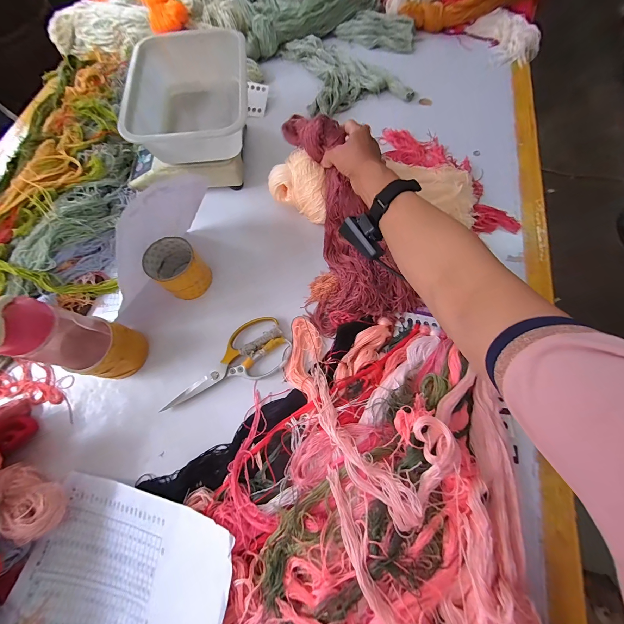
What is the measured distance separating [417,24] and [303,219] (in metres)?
0.726

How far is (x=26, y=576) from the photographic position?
34.3 cm

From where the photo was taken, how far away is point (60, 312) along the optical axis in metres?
0.319

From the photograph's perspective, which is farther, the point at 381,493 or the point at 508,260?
the point at 508,260

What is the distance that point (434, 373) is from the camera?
39.7 cm

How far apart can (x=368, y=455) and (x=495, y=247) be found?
445 millimetres

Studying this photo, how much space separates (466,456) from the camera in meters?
0.340

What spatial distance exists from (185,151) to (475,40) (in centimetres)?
85.8

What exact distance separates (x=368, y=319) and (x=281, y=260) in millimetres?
206

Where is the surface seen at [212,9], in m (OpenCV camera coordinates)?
(-0.236, -0.719, 0.625)

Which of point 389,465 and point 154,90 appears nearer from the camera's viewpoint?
point 389,465

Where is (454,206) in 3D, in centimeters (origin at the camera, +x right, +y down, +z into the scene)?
(26.5, -19.6, 48.9)

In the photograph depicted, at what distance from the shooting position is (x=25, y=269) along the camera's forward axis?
0.431 metres

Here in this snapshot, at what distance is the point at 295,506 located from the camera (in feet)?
1.043

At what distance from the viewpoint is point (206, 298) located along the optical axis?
481 mm

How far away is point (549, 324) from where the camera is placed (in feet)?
0.616

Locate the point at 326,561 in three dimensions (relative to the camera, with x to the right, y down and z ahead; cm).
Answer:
(1.7, 27.6, 29.0)

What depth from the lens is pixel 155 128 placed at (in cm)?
51.6

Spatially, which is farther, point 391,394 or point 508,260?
point 508,260

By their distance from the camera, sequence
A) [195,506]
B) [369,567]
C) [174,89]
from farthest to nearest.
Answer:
[174,89]
[195,506]
[369,567]

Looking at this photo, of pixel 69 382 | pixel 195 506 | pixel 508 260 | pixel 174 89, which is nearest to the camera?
pixel 195 506

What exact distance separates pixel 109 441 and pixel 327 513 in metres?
0.337

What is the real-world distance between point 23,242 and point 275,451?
553mm
